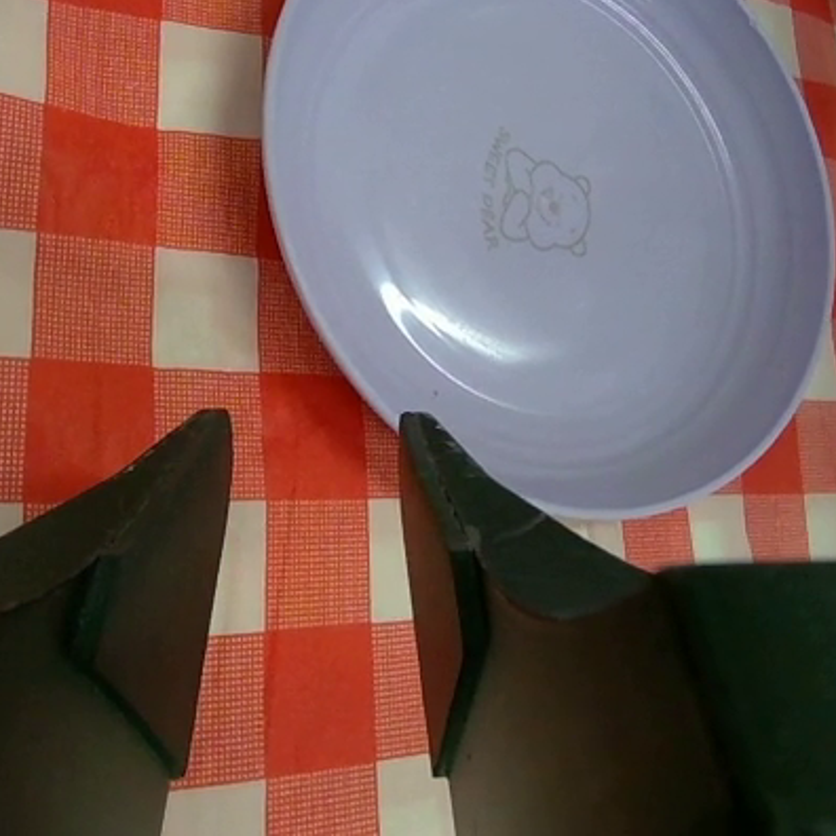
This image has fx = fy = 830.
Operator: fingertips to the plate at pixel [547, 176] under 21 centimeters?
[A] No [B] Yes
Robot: B
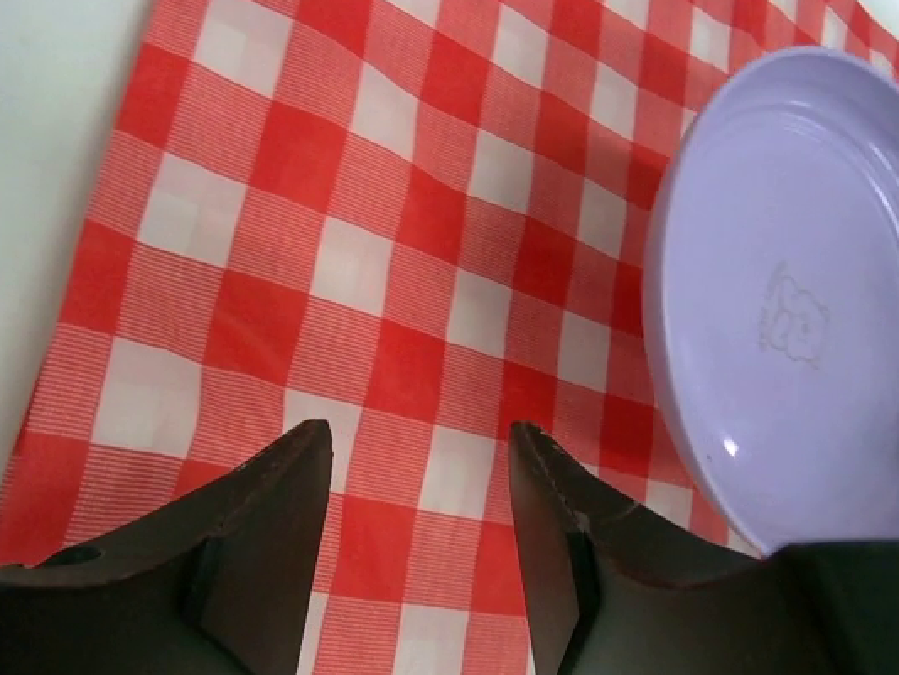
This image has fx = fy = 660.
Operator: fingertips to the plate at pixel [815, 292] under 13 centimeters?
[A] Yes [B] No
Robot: B
